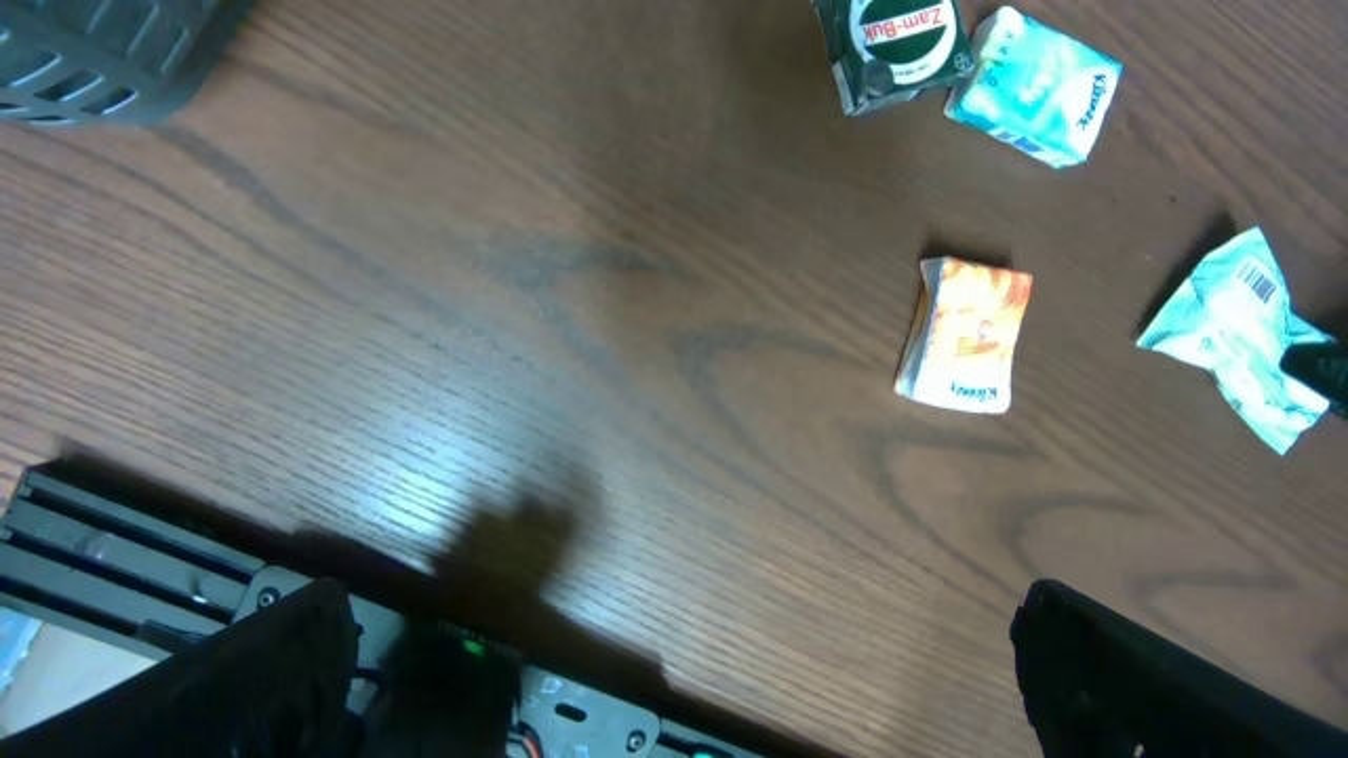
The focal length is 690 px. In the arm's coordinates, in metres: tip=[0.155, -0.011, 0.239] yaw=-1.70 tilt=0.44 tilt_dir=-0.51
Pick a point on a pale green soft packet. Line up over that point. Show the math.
Pale green soft packet: pixel (1224, 327)
Spot straight below the gripper: (590, 421)
Offset right in the image ≈ 0.355 m
Offset up in the image ≈ 0.052 m
Image right, in the arm's axes = (cos(yaw), sin(yaw)) = (cos(-1.70), sin(-1.70)) = (-0.129, -0.992)
Image up, in the arm's axes = (-sin(yaw), cos(yaw)) = (0.992, -0.129)
Move = offset right · image right + offset up · image up = 0.355 · (-0.129, -0.992) + 0.052 · (0.992, -0.129) = (0.006, -0.359) m
Target = tip + move = (0.155, -0.011) + (0.006, -0.359) = (0.161, -0.370) m
Distance to move = √(0.006² + (-0.359)²) = 0.359 m
Lined up before the move (within 0.02 m)? 0.359 ≥ 0.02, so no
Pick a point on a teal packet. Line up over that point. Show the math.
Teal packet: pixel (1037, 95)
Spot straight below the gripper: (590, 421)
Offset right in the image ≈ 0.219 m
Offset up in the image ≈ 0.165 m
Image right, in the arm's axes = (cos(yaw), sin(yaw)) = (cos(-1.70), sin(-1.70)) = (-0.129, -0.992)
Image up, in the arm's axes = (-sin(yaw), cos(yaw)) = (0.992, -0.129)
Move = offset right · image right + offset up · image up = 0.219 · (-0.129, -0.992) + 0.165 · (0.992, -0.129) = (0.135, -0.239) m
Target = tip + move = (0.155, -0.011) + (0.135, -0.239) = (0.290, -0.250) m
Distance to move = √(0.135² + (-0.239)²) = 0.274 m
Lined up before the move (within 0.02 m)? 0.274 ≥ 0.02, so no
